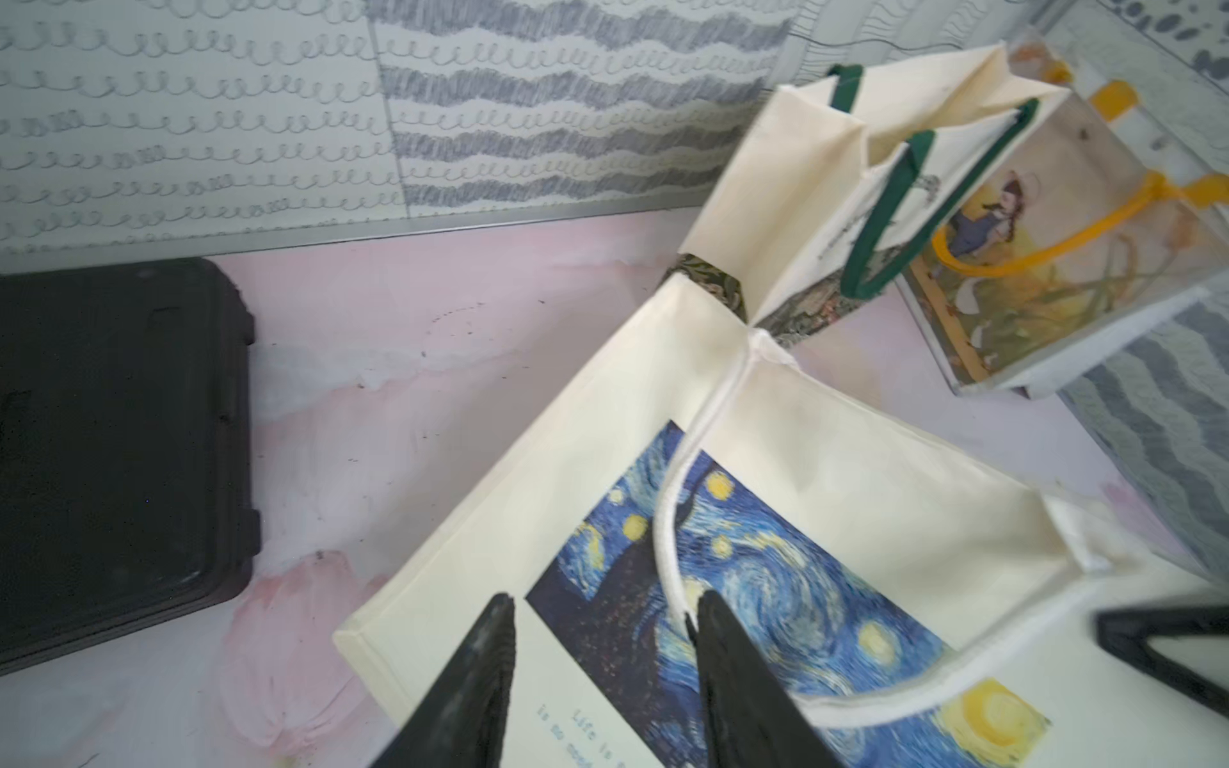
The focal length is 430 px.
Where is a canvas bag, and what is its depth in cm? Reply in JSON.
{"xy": [864, 153], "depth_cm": 25.5}
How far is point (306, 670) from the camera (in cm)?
27.9
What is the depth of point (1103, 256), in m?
0.412
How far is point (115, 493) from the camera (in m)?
0.246
